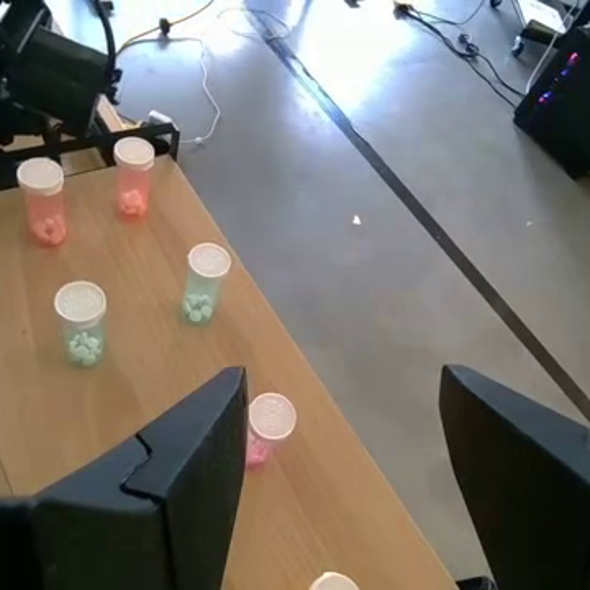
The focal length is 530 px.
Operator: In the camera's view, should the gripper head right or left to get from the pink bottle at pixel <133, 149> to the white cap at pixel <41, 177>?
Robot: Left
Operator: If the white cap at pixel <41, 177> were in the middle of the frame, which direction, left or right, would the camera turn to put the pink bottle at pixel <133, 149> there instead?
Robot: Right
